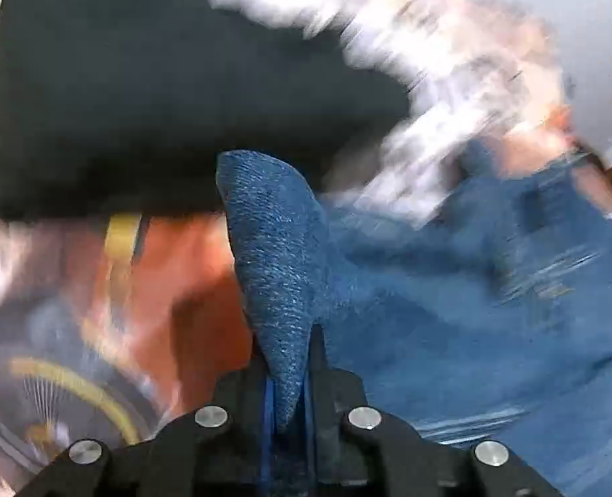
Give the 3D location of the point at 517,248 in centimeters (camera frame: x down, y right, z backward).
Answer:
(0.1, 13.5, -23.7)

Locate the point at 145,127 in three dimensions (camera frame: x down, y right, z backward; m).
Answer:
(-0.059, -0.077, -0.182)

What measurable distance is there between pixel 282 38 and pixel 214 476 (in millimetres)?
332

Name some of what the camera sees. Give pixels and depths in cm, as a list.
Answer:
- black garment (155, 72): 19.1 cm

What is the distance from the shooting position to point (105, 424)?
0.177m

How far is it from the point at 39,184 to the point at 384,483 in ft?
0.675

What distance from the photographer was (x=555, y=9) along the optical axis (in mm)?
1176

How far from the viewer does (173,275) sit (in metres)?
0.229

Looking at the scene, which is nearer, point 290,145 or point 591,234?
point 290,145

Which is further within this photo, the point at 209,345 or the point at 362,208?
the point at 362,208

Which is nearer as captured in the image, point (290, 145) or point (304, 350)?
point (304, 350)

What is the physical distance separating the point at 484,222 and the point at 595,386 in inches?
5.56

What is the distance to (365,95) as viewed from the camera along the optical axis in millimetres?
230

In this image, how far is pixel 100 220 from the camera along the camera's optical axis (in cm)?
21.9

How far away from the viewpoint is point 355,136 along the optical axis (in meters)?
0.229

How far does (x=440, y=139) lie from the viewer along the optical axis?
11.62 inches

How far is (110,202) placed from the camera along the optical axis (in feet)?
0.685

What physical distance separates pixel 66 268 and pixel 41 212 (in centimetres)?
3.5
